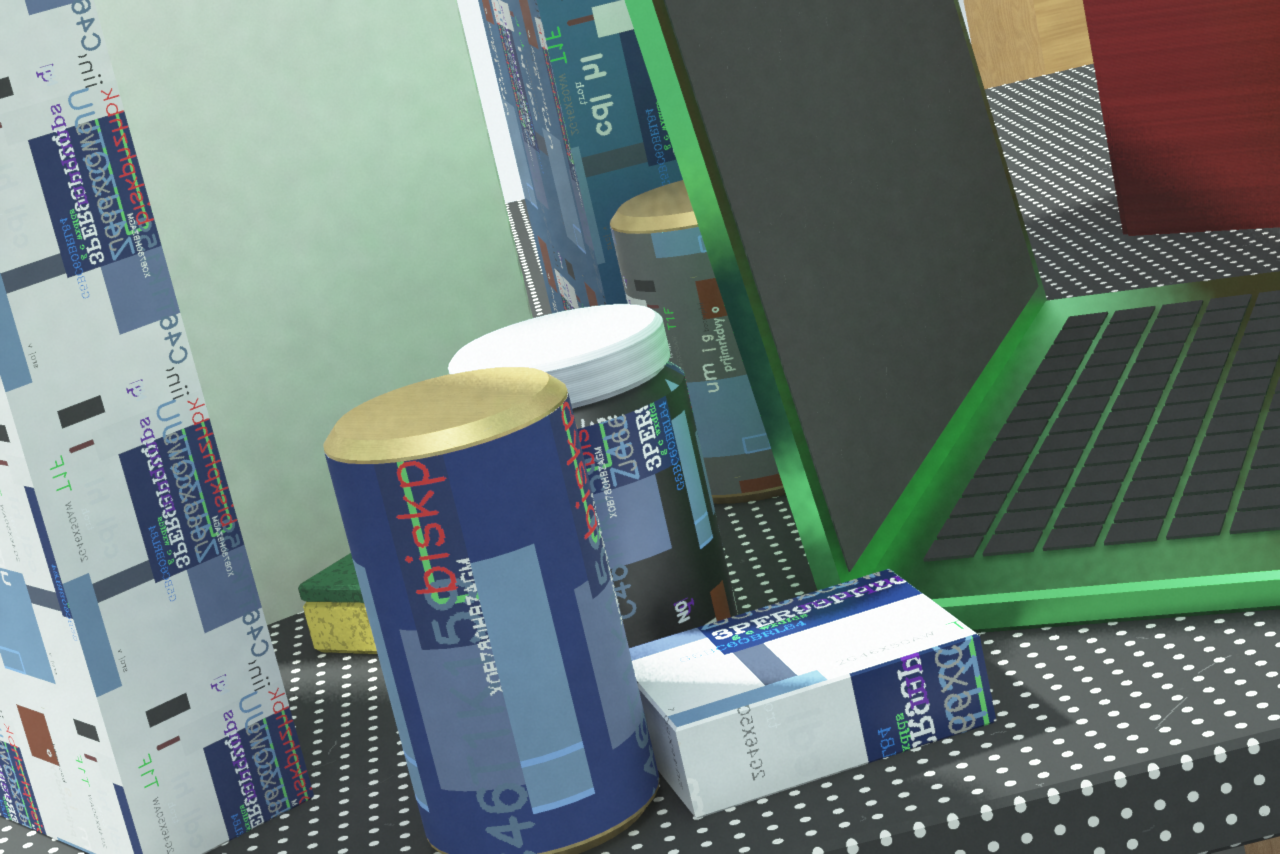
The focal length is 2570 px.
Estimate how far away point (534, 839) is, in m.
0.677
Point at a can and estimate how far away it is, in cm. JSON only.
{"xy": [494, 612], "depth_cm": 66.0}
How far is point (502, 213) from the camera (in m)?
0.951
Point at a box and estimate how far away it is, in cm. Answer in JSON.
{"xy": [808, 690], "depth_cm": 68.8}
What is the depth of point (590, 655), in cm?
67.4
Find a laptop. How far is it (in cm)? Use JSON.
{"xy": [958, 334], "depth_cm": 94.5}
